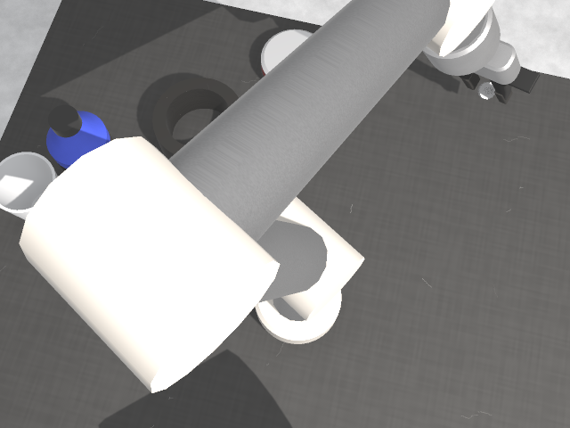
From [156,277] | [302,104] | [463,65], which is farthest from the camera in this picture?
[463,65]

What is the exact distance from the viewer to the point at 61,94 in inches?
31.66

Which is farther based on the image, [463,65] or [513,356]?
[513,356]

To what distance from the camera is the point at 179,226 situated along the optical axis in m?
0.239

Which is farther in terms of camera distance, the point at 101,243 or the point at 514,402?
the point at 514,402

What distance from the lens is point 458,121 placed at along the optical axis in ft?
2.604

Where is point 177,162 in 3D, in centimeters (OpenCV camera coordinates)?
(-4.6, -2.2, 27.5)

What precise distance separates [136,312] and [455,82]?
2.208ft

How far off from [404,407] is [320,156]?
44.8cm

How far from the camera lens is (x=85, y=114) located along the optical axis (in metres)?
0.668

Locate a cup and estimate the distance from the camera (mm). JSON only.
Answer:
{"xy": [24, 181], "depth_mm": 722}

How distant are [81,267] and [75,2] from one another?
2.340ft

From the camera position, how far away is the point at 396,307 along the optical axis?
717mm

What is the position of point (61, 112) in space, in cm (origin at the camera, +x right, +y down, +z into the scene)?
(-22.2, -10.1, 63.5)

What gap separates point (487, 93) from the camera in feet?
2.358

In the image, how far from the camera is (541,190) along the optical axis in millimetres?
764

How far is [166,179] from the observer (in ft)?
0.830

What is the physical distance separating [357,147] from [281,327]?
0.246m
